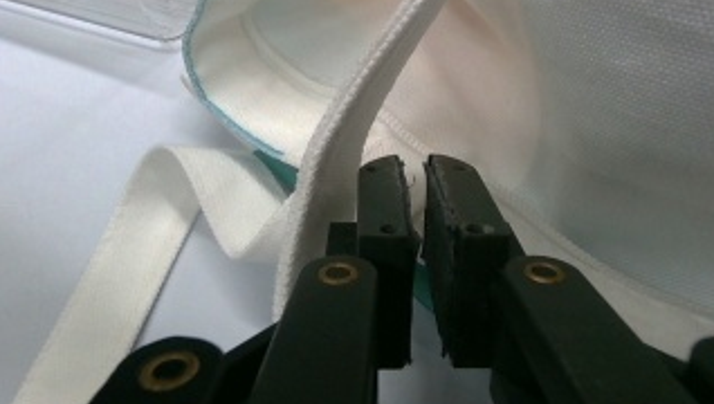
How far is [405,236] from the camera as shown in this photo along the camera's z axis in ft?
0.250

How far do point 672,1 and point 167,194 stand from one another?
155mm

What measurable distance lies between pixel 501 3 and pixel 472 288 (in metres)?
0.054

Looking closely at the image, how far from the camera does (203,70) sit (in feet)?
0.421

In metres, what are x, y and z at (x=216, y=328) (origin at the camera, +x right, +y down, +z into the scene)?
(-0.039, 0.035, 0.139)

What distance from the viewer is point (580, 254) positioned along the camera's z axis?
0.095m

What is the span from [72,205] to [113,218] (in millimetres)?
30

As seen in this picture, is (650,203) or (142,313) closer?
(650,203)

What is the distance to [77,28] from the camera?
0.277m

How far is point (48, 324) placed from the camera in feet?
0.529

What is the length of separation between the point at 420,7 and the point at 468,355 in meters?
0.055

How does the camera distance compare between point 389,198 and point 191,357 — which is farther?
point 389,198

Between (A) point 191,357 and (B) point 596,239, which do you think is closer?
(A) point 191,357

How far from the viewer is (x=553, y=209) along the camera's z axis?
99 mm

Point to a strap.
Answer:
[360,138]

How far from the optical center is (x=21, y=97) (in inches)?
9.71

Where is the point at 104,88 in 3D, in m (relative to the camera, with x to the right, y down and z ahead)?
(-0.119, -0.054, 0.234)

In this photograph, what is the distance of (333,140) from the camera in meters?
0.075
